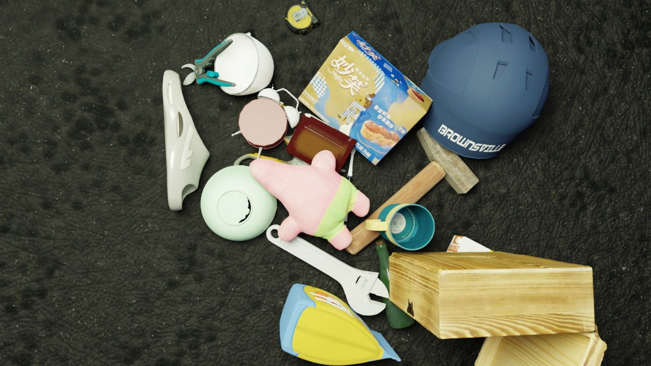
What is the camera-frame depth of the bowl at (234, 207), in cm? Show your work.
Opposite edges: (200, 202), (277, 202)
Physical span across the line of sight ≈ 14.6 cm
Apparent span = 277 - 200 = 77 px
Focal length ≈ 470 px
Distance from the camera = focal length × physical span / apparent span = 470 × 14.6 / 77 = 89.1 cm
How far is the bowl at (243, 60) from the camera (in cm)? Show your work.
Opposite edges: (243, 32), (243, 95)
Physical span across the line of sight ≈ 12.2 cm
Apparent span = 95 - 32 = 63 px
Distance from the camera = focal length × physical span / apparent span = 470 × 12.2 / 63 = 91.0 cm
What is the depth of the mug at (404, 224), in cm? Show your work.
Opposite edges: (366, 227), (435, 227)
Physical span across the line of sight ≈ 12.9 cm
Apparent span = 435 - 366 = 69 px
Distance from the camera = focal length × physical span / apparent span = 470 × 12.9 / 69 = 87.9 cm
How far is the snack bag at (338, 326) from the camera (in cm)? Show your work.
Opposite edges: (279, 321), (400, 360)
Physical span across the line of sight ≈ 23.6 cm
Apparent span = √((400 - 279)² + (360 - 321)²) = 127 px
Distance from the camera = focal length × physical span / apparent span = 470 × 23.6 / 127 = 87.3 cm
